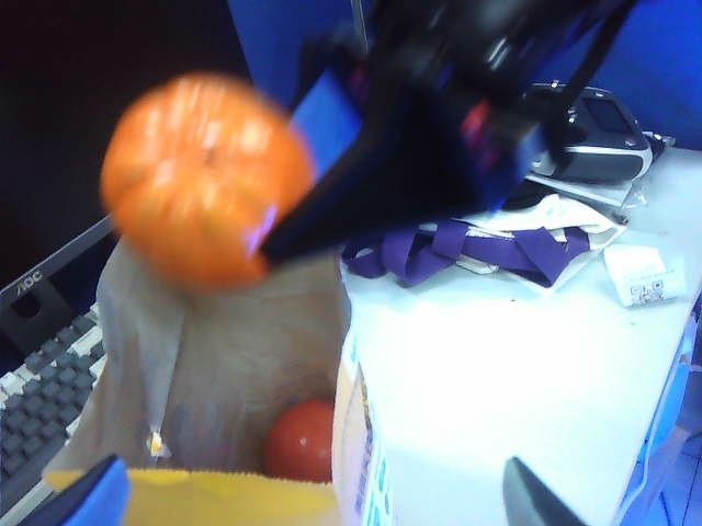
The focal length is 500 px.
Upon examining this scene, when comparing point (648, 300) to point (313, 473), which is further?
point (648, 300)

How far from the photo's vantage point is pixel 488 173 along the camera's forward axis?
158 mm

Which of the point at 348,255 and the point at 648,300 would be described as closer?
the point at 648,300

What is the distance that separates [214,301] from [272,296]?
35 mm

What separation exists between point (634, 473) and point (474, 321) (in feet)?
0.643

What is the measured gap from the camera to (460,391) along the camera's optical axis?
1.560 feet

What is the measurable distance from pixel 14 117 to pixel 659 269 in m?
0.603

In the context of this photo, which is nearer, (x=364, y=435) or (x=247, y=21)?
(x=364, y=435)

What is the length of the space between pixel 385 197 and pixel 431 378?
35.2 cm

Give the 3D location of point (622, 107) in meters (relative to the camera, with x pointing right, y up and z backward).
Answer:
(0.356, 0.213, -0.681)

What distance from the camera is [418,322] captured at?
0.546 m

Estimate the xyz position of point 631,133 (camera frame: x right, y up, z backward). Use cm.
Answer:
(34.1, 16.5, -63.0)

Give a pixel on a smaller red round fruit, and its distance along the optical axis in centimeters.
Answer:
(302, 438), 36.2 centimeters

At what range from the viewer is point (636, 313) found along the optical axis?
505mm

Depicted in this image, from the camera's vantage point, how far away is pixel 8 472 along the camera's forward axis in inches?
17.72

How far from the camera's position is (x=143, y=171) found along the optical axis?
16.4 centimetres

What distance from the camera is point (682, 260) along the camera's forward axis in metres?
0.541

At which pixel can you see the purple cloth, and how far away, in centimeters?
[460, 248], 55.4 centimeters

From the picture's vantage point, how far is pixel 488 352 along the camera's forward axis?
0.502 m
